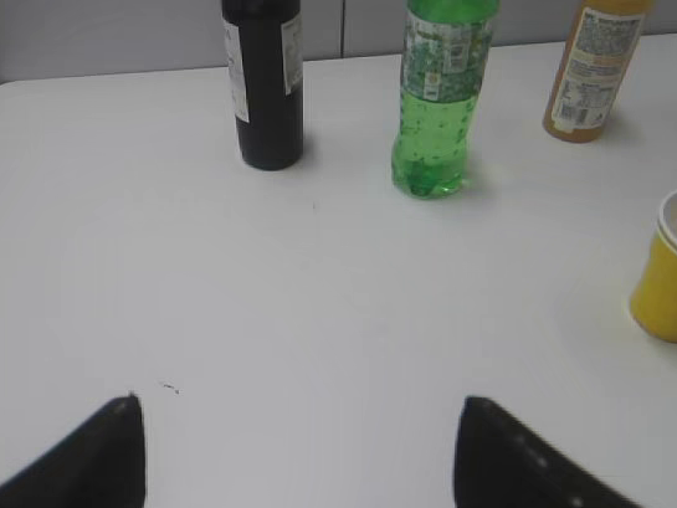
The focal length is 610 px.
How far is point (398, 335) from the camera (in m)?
0.395
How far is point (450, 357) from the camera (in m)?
0.382
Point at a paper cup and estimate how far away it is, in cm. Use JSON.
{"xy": [662, 283], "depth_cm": 36.1}
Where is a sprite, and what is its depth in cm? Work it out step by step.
Pixel: (432, 101)
Opposite edges: (400, 93), (476, 101)
Apparent size = √((476 - 400)² + (101 - 93)²) = 76 px
Actual size ≈ 5.4 cm
Distance = focal length · actual size / apparent size = 610 · 5.4 / 76 = 43.3 cm
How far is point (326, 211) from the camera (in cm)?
48.1
